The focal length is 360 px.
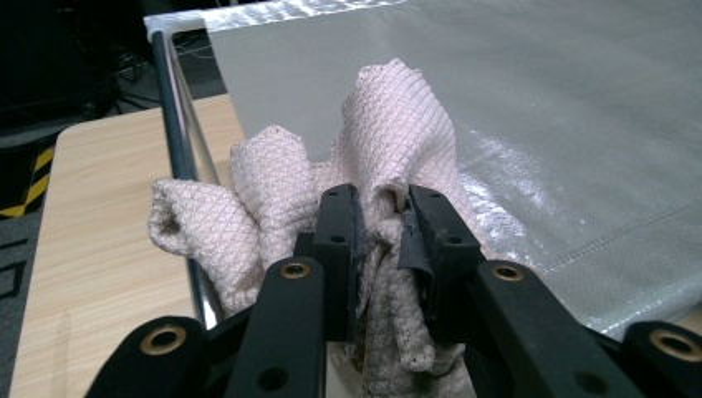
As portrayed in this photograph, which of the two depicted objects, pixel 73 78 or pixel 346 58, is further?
pixel 73 78

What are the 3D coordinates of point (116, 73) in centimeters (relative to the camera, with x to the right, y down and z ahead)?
(-109.8, -58.7, 167.8)

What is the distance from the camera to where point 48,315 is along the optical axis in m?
0.289

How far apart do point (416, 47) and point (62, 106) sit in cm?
166.7

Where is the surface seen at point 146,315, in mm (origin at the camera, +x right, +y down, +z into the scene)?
(-165, 96, 290)

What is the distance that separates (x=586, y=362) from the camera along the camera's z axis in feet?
0.163

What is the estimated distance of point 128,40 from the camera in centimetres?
153.8

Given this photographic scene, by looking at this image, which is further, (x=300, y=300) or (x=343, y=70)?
(x=343, y=70)

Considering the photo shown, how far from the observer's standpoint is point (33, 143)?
1338mm

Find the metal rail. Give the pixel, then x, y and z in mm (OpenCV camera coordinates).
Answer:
(177,158), at (-62, -14, 130)

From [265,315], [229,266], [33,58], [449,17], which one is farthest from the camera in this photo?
[33,58]

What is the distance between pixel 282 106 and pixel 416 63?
0.303 feet

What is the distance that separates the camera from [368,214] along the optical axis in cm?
9.8

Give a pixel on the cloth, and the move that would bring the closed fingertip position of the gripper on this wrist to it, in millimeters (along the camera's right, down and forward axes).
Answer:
(389, 150), offset (1, -20, -11)

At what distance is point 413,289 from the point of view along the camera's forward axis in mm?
84

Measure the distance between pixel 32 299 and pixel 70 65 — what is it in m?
1.410

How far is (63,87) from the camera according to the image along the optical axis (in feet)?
4.448

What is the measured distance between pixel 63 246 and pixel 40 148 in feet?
4.415

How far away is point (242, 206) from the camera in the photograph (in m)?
0.104
